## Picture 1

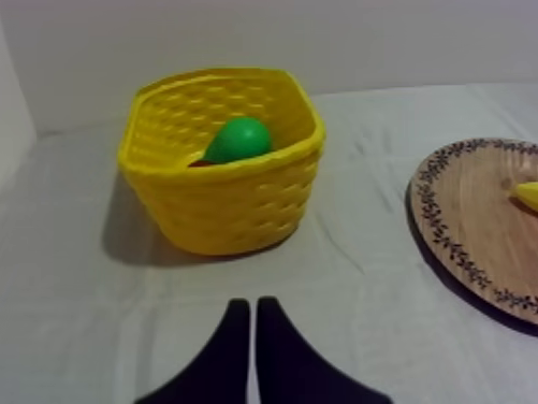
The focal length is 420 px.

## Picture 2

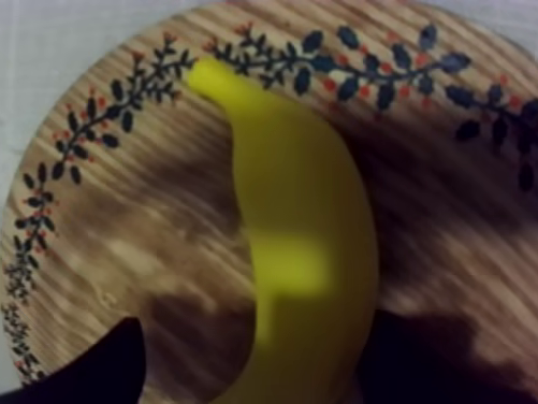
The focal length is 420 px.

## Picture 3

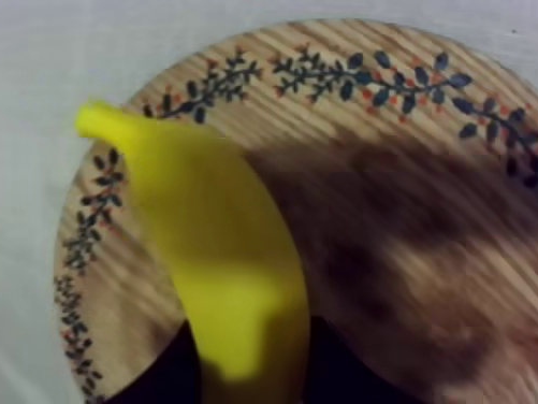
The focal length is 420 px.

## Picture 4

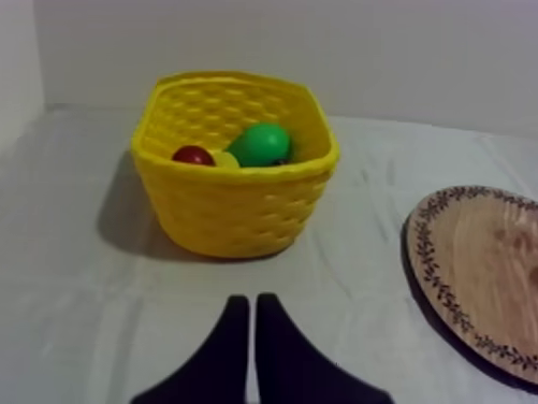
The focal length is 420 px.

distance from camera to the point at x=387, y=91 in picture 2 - 0.125 m
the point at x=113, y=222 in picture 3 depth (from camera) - 0.222 m
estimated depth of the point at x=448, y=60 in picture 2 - 0.116 m
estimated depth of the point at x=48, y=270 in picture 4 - 0.348 m
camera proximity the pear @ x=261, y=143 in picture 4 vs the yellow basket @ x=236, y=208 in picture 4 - the yellow basket
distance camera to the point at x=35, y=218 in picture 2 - 0.183 m
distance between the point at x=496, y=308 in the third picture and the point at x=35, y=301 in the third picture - 0.311 m
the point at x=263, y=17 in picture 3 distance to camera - 0.190 m
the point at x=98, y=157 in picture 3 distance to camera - 0.215 m
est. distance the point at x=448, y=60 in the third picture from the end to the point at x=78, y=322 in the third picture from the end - 0.204 m
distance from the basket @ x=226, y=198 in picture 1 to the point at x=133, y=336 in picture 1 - 0.138 m
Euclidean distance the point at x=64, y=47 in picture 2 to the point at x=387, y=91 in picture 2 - 0.151 m
